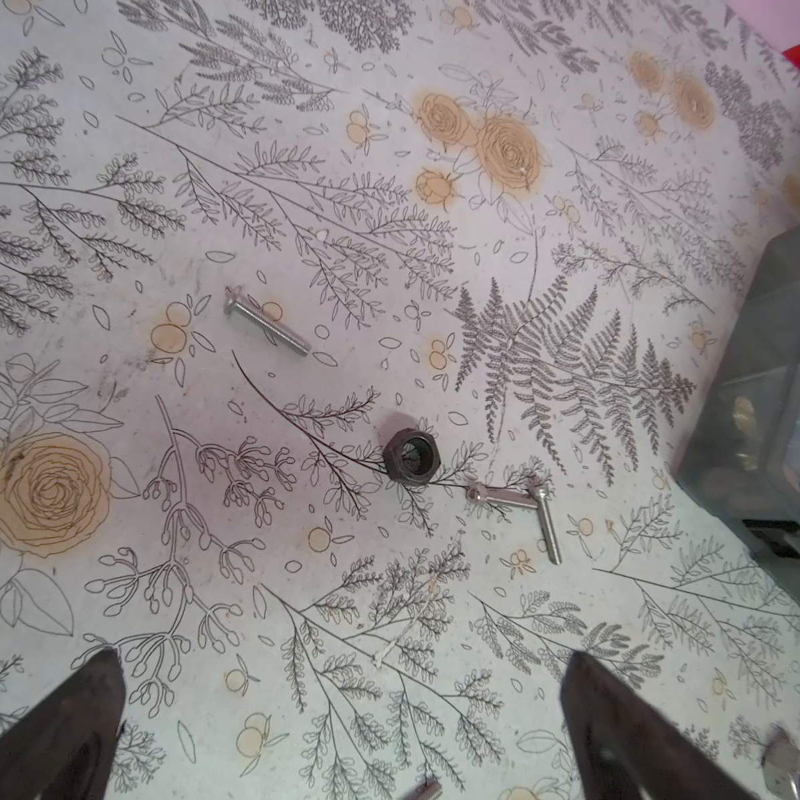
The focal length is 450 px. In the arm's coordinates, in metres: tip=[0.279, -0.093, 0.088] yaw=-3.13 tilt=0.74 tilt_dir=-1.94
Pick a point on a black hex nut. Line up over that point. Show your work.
Black hex nut: pixel (410, 454)
Where the gripper would land: (280, 601)
Offset right in the image ≈ 0.055 m
Offset up in the image ≈ 0.054 m
Image right, in the arm's axes = (cos(yaw), sin(yaw)) = (cos(-3.13), sin(-3.13)) = (-1.000, -0.012)
Image up, in the arm's axes = (-sin(yaw), cos(yaw)) = (0.012, -1.000)
Move = offset right × image right + offset up × image up = 0.055 × (-1.000, -0.012) + 0.054 × (0.012, -1.000) = (-0.054, -0.055) m
Goal = tip + move = (0.279, -0.093) + (-0.054, -0.055) = (0.225, -0.148) m
Distance to move = √((-0.054)² + (-0.055)²) = 0.077 m
Lined up before moving (within 0.02 m)? 0.077 ≥ 0.02, so no
